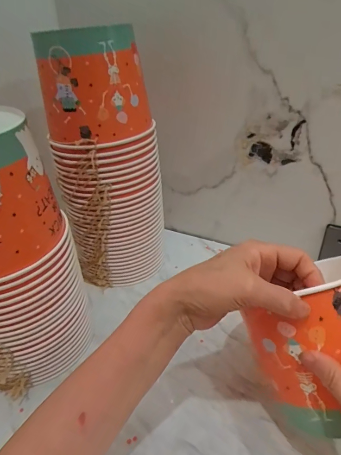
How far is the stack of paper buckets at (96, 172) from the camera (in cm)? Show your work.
Opposite edges: (85, 28), (126, 285)
Physical size ≈ 40.5 cm
Apparent size = √((126 - 85)² + (285 - 28)²) = 260 px
Focal length ≈ 320 px
Depth = focal length × physical size / apparent size = 320 × 40.5 / 260 = 49.8 cm
